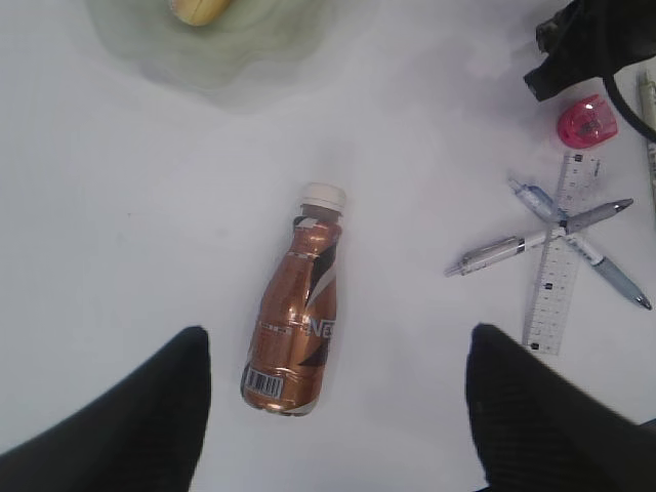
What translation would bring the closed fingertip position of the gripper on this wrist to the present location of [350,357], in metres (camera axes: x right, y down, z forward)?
(0.015, 0.071, 0.283)

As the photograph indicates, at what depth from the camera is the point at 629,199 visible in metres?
0.395

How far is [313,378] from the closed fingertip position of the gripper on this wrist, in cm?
24.5

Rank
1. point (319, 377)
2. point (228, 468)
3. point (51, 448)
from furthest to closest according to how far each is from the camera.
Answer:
point (228, 468), point (319, 377), point (51, 448)

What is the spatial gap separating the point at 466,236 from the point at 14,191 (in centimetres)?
36.7

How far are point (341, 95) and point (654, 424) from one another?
0.364m

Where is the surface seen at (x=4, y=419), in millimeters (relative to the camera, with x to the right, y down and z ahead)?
(-256, 150, 400)

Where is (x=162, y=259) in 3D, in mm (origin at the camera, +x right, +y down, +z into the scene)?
(-134, 25, 408)

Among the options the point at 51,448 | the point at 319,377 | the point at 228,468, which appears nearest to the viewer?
the point at 51,448

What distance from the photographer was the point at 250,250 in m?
0.408

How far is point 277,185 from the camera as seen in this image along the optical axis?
1.350 ft

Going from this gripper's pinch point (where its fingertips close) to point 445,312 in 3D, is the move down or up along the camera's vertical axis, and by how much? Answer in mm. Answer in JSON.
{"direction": "down", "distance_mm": 35}

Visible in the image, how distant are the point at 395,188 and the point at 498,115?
0.340 ft

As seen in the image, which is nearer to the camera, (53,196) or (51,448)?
(51,448)

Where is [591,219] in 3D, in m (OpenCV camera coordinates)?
(0.203, -0.007, 0.392)

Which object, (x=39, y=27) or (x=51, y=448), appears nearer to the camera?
(x=51, y=448)

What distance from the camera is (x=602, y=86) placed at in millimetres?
416

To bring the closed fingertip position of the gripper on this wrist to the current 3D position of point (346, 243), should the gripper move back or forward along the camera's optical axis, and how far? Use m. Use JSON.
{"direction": "forward", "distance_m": 0.288}

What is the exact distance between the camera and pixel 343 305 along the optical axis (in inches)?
15.99

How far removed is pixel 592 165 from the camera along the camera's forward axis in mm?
413

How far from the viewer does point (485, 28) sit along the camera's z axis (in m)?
0.419

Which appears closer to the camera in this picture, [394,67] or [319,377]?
[319,377]

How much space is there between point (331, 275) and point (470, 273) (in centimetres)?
12.0

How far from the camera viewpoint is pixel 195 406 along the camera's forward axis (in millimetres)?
108

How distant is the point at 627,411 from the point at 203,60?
1.445 ft

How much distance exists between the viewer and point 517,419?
9.1 cm

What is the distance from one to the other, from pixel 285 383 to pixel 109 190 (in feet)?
0.697
